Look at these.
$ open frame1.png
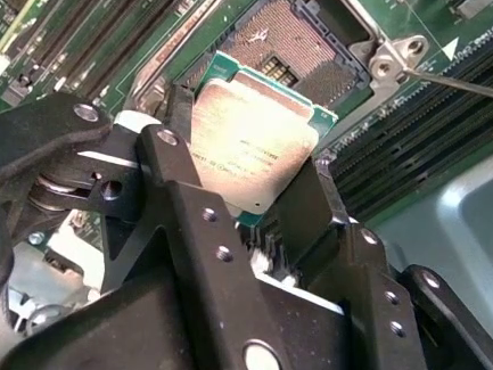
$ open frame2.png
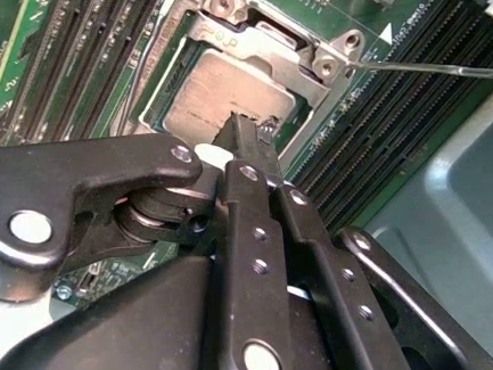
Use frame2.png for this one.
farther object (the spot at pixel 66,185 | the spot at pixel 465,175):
spot at pixel 465,175
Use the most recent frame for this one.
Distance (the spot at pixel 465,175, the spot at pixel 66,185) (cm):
17
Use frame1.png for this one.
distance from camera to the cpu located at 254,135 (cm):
14
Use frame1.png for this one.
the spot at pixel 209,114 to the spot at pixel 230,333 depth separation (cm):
8
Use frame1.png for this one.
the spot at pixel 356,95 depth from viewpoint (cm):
18
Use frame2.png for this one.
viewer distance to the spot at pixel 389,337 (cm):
8
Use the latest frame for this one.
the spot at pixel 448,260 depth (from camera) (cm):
18
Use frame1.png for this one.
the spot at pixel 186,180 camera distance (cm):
10
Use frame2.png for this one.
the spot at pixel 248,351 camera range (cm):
6
